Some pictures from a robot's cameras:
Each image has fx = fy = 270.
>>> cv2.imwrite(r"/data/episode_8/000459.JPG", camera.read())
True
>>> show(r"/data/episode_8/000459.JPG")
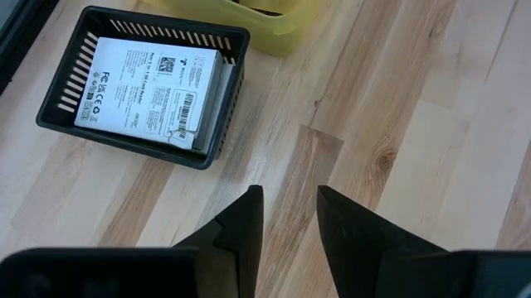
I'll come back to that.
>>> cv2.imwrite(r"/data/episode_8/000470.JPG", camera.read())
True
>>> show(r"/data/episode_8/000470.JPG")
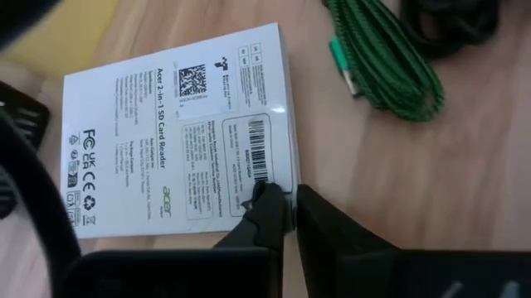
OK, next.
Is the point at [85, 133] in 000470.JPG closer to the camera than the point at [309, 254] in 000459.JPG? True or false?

true

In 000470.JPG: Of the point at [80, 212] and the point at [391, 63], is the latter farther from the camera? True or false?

false

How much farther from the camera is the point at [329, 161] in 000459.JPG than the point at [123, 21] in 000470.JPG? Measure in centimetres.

6.5cm

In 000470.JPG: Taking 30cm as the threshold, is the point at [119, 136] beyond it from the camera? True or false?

false

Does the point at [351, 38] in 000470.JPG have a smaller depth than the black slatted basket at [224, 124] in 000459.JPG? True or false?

true

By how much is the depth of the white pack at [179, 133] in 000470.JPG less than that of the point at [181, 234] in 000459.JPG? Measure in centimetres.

11.3cm

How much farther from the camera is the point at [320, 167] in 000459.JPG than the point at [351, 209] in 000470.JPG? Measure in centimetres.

12.5cm

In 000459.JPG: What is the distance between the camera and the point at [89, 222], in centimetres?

24.8cm

